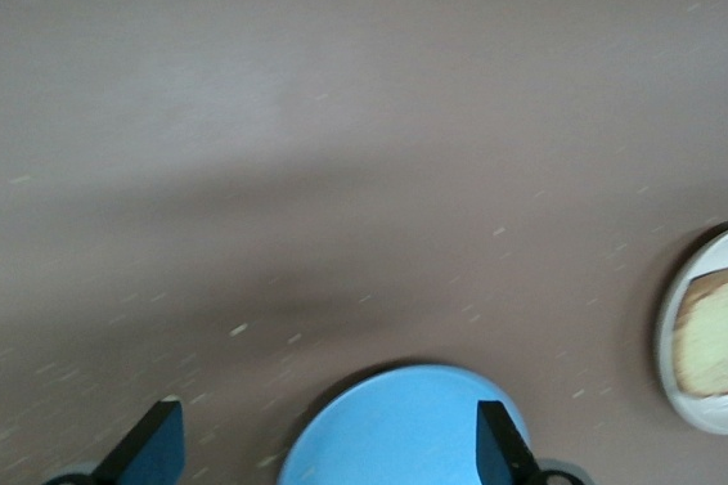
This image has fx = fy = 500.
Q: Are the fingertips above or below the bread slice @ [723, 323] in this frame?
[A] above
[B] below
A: [B] below
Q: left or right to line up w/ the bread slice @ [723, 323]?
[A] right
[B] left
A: [A] right
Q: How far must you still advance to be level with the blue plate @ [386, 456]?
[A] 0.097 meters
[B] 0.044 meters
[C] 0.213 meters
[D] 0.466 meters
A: [C] 0.213 meters
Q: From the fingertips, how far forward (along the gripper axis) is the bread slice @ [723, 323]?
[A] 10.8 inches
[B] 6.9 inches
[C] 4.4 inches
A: [A] 10.8 inches
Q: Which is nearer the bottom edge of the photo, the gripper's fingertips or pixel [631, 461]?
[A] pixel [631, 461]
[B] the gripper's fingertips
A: [A] pixel [631, 461]
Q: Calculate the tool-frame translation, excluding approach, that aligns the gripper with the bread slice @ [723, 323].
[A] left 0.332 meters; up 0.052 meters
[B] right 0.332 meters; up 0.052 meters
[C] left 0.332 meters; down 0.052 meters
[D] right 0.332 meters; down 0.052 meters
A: [D] right 0.332 meters; down 0.052 meters
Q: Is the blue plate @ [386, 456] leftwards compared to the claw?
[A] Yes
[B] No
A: [B] No
